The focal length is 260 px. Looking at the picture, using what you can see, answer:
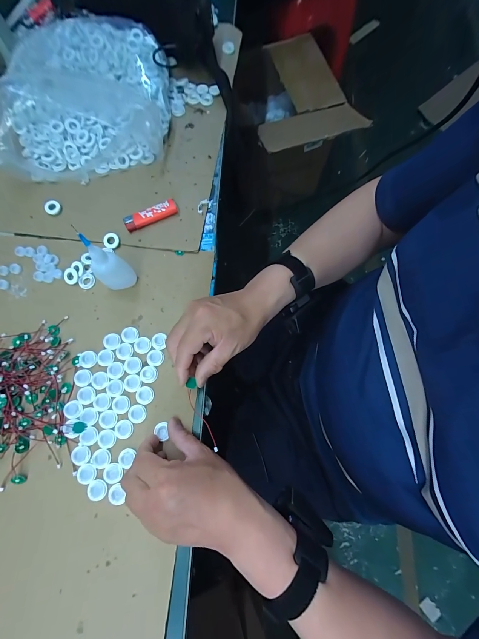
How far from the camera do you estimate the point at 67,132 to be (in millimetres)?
445

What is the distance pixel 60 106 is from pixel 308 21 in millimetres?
1274

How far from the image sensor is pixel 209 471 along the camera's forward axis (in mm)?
254

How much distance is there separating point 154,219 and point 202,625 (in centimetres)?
92.2

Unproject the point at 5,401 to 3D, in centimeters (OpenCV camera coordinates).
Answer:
(-29.6, 10.5, 30.9)

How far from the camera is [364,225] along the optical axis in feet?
1.221

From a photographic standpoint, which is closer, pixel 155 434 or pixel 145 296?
pixel 155 434

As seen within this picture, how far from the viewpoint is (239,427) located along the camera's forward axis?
47.5 cm

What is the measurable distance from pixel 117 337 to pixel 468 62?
2.321 metres

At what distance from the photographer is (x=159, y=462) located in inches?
9.86

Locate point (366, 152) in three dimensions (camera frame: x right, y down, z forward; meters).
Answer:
(0.646, -0.842, 1.450)

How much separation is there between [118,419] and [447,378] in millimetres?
357

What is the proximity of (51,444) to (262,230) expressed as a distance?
3.810ft

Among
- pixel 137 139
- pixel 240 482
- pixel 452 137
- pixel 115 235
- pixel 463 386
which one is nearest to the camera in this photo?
pixel 463 386

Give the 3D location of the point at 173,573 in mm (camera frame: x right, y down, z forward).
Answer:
(-75, 287, 263)

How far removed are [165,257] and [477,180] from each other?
1.152 feet

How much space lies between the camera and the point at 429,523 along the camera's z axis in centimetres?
26.5

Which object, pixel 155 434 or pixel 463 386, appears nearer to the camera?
pixel 463 386

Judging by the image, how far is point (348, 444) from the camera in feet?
1.034

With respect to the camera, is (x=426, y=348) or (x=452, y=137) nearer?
(x=426, y=348)

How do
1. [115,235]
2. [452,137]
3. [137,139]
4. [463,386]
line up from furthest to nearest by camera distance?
[137,139], [115,235], [452,137], [463,386]

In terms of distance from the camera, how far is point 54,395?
0.319 m

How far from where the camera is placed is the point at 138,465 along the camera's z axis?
0.258 m
